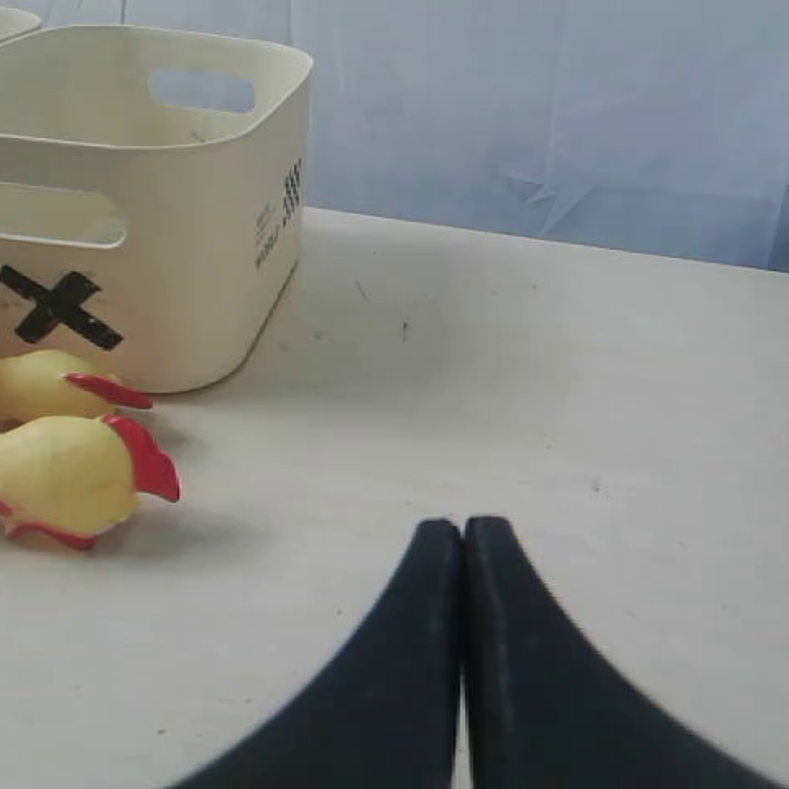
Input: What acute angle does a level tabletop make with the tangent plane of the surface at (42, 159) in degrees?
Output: 86 degrees.
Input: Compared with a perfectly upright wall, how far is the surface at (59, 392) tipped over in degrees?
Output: 6 degrees.
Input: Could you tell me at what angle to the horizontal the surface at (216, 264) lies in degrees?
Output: 86 degrees.
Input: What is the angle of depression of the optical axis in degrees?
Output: 35 degrees.
